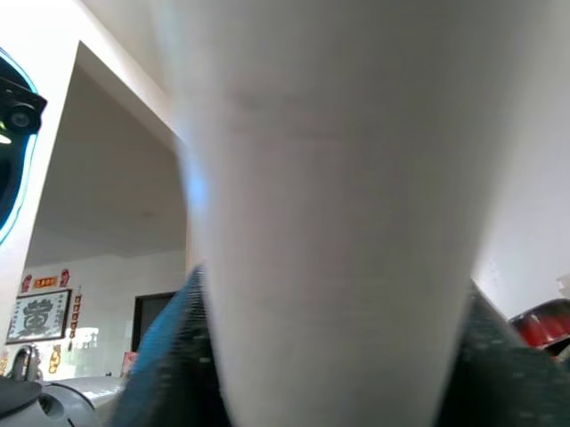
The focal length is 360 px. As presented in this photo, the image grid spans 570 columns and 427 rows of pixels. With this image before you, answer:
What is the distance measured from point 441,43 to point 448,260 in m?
0.046

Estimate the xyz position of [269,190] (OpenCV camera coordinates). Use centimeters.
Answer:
(-0.4, -0.5, 8.7)

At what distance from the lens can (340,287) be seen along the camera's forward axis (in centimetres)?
8.8

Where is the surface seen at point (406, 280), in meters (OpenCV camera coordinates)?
(0.029, 0.017, 0.087)

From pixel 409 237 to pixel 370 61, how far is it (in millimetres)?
40

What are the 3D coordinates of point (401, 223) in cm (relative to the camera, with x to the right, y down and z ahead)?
(2.7, 0.3, 8.5)

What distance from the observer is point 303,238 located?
0.087 meters

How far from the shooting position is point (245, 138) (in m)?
0.085

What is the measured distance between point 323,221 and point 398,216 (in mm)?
17

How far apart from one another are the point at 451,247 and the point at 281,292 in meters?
0.040

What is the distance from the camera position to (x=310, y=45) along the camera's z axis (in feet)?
0.258

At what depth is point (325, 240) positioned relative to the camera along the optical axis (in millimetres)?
87

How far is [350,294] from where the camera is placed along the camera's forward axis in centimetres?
8.9

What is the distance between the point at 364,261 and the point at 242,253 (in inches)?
1.19

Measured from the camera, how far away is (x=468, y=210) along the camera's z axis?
0.071m

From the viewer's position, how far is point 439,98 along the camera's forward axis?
73 mm

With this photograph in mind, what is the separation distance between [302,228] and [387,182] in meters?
0.022

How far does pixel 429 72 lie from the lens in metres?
0.074
